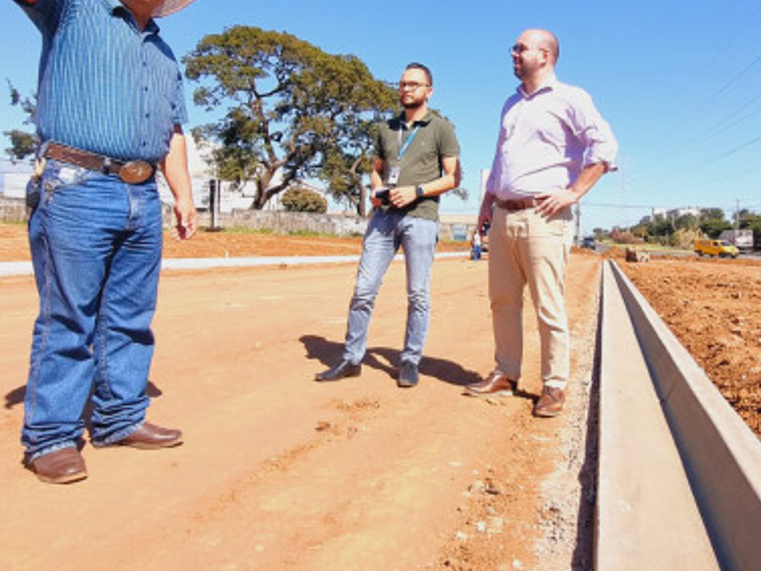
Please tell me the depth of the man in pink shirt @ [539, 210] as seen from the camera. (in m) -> 3.51
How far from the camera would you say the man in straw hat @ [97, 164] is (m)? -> 2.65
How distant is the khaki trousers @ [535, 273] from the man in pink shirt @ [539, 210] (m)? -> 0.27
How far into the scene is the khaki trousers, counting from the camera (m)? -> 3.56
